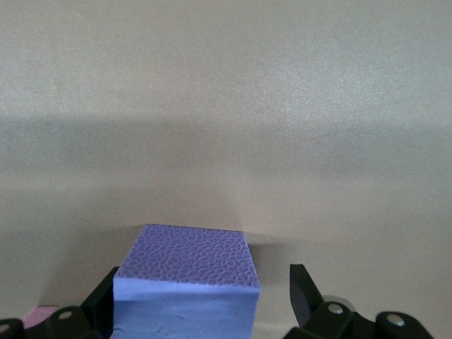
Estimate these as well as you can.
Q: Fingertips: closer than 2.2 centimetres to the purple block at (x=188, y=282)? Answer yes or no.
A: no
